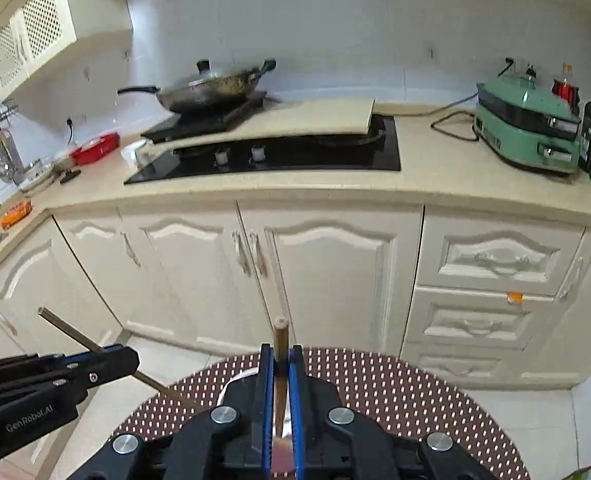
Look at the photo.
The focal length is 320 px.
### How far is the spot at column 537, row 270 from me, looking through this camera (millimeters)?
Approximately 575 mm.

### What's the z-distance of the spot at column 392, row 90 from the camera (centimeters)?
Approximately 95.9 cm.

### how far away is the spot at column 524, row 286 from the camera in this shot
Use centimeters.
Approximately 61.0 cm.

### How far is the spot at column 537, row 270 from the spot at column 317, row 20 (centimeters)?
Approximately 97.5 cm.

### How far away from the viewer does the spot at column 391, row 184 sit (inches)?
Approximately 22.9 in.

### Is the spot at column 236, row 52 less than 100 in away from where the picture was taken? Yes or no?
Yes.

